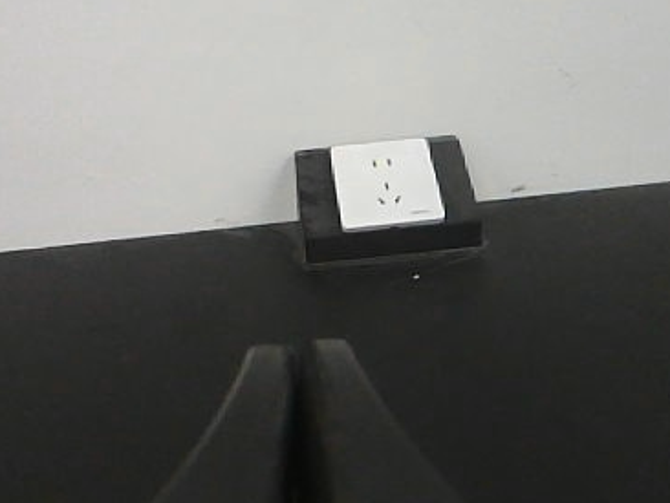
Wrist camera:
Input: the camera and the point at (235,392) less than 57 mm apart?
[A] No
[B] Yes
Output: A
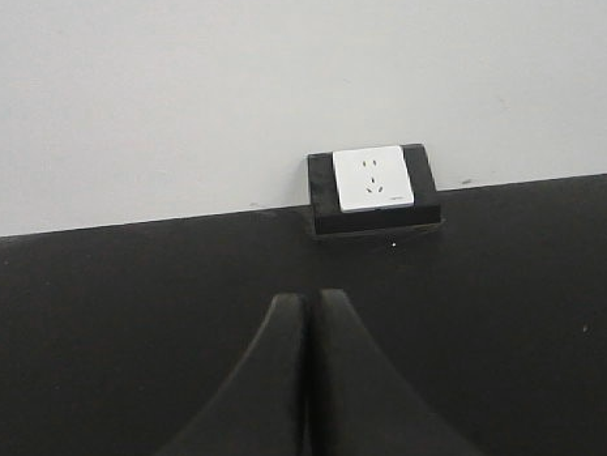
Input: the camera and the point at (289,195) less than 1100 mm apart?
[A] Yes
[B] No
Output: A
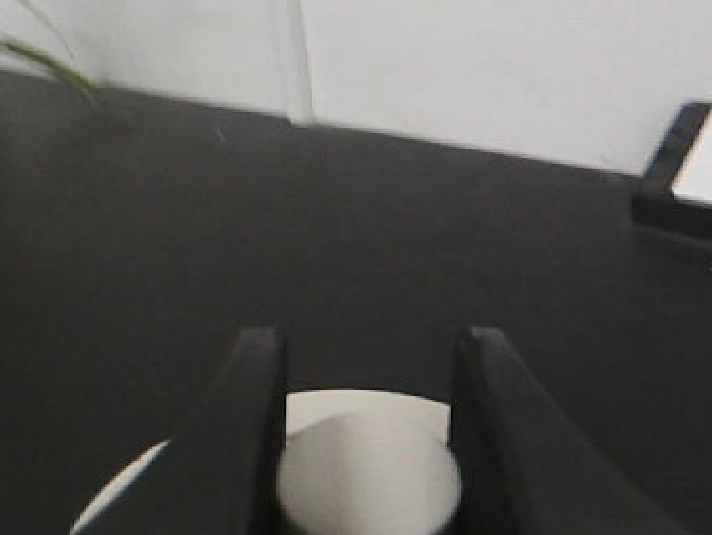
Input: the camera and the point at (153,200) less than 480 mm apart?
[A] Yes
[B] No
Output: B
